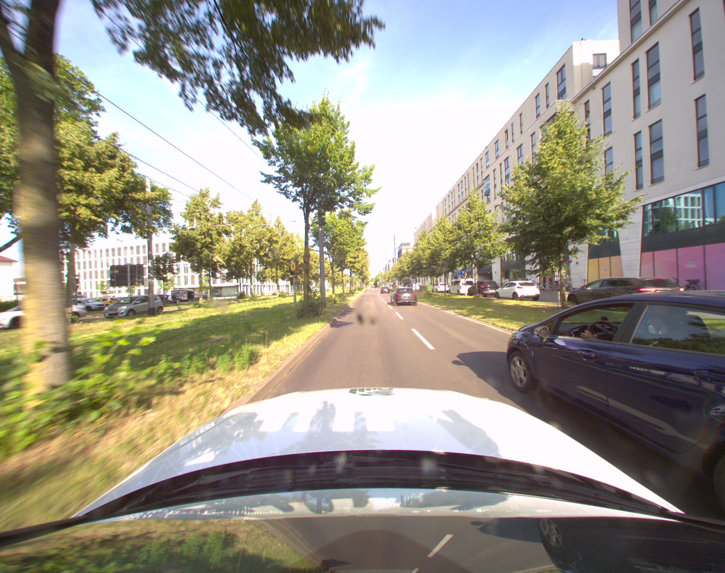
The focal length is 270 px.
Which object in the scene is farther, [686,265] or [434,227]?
[434,227]

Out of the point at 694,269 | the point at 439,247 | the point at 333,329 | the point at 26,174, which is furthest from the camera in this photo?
the point at 439,247

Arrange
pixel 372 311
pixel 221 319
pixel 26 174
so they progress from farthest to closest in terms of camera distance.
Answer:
pixel 372 311, pixel 221 319, pixel 26 174

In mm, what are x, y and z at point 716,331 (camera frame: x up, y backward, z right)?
(-309, -1827, 2352)

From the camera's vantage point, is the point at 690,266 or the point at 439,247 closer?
the point at 690,266

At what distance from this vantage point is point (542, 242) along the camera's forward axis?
40.2 ft

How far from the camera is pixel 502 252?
20.7m

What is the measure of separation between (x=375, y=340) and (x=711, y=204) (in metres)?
24.9

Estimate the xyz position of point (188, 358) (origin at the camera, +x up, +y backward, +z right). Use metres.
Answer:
(-1.43, -5.34, -3.53)

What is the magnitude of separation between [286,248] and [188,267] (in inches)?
2184

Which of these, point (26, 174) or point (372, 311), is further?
point (372, 311)

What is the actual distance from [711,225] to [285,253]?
42.4 meters

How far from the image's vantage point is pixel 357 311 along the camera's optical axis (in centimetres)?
1701

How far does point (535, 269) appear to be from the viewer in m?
13.6

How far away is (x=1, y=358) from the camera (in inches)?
248

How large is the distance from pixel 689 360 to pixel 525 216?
1151 cm

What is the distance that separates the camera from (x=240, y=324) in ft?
37.9

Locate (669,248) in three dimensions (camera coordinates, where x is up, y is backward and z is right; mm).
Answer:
(2648, -19964, 22193)

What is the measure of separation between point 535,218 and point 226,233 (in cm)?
2186

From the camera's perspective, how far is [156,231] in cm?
1545

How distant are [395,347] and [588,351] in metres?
4.48

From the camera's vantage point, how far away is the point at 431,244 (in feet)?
101

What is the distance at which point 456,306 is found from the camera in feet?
58.2
